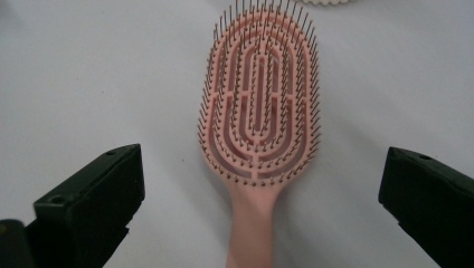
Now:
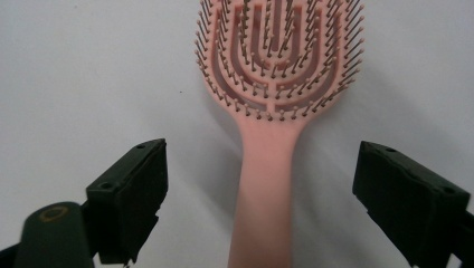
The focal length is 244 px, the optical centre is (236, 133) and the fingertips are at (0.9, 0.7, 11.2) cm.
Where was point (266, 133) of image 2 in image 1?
[251, 195]
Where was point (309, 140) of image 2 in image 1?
[285, 201]
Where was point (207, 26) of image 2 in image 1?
[205, 110]
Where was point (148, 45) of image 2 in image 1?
[158, 124]
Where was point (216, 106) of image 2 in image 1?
[211, 174]
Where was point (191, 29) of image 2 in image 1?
[194, 117]
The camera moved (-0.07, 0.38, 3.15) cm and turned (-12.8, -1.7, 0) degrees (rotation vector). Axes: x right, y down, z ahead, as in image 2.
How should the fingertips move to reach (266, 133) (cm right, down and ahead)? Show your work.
Same point in image 1: (251, 195)
Lens distortion: small
Without the rotation = (251, 195) rotated by (12.8, 1.7, 0) degrees = (258, 139)
Disparity in x = 258 - 266 = -8 px, too small to triangulate
Estimated depth ~ 10.0 cm
Right of the camera = (x - centre x) * depth / focal length = (266 - 236) * 10.0 / 244 = 1.2 cm
Down from the camera = (y - centre y) * depth / focal length = (133 - 133) * 10.0 / 244 = 0.0 cm
From the fingertips = (right, down, depth) - fingertips = (1.2, 0.0, 10.0) - (0.9, 0.7, 11.2) = (0.3, -0.7, -1.2) cm
Would closing now pinch that exact spot? maybe
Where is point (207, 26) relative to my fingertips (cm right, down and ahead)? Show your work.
Same point in image 1: (205, 110)
Lens distortion: small
Without the rotation = (205, 110) rotated by (12.8, 1.7, 0) degrees = (211, 53)
Disparity in y = 53 - 26 = 27 px
Pixels from centre = 53 - 133 = -80 px
Depth = (focal length * move down - pixels from centre * move ahead) / disparity = (244 * 0.38 - (-80) * 3.15) / 27 = (92.72 - (-252)) / 27 = 344.72 / 27 = 12.8 cm
Right of the camera = (x - centre x) * depth / focal length = (207 - 236) * 12.8 / 244 = -1.5 cm
Down from the camera = (y - centre y) * depth / focal length = (26 - 133) * 12.8 / 244 = -5.6 cm
From the fingertips = (right, down, depth) - fingertips = (-1.5, -5.6, 12.8) - (0.9, 0.7, 11.2) = (-2.4, -6.3, 1.6) cm
Would closing now pinch that exact spot? no
